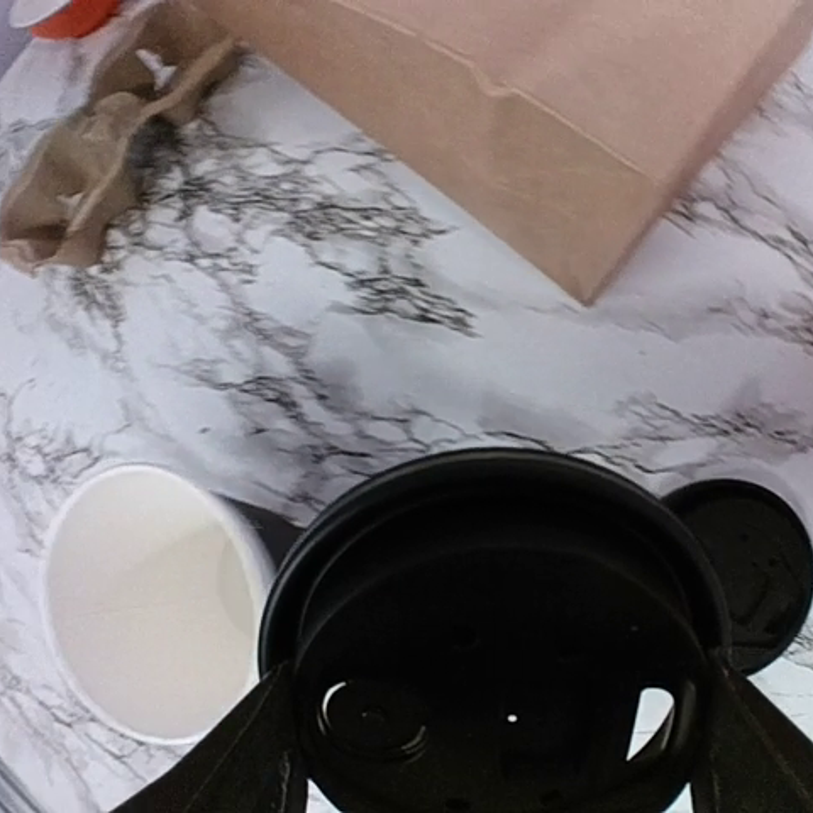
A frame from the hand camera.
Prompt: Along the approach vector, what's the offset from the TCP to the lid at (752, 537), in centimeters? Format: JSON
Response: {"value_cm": 11.1}

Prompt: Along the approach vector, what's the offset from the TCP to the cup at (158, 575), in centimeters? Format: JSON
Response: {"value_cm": 5.0}

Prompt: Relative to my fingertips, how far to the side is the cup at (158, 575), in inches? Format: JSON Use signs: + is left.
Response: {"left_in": 3.9}

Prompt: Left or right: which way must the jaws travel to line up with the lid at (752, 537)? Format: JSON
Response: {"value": "right"}

